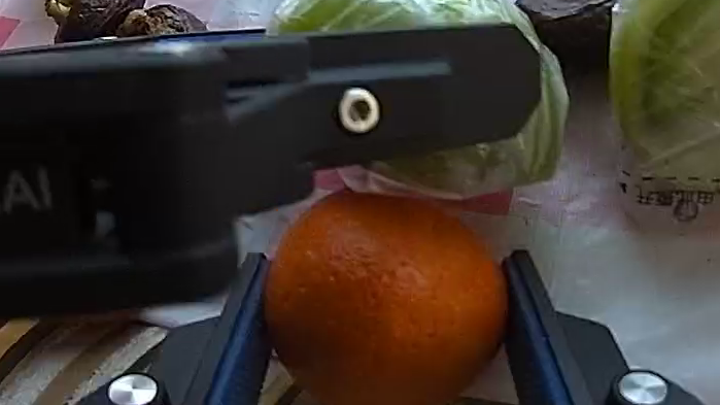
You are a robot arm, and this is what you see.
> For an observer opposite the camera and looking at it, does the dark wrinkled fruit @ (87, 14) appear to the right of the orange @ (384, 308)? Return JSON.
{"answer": "yes"}
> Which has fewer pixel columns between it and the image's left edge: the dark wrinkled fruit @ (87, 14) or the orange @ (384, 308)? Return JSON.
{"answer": "the dark wrinkled fruit"}
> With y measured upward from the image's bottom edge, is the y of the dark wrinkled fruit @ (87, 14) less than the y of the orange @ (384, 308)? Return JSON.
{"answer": "no"}
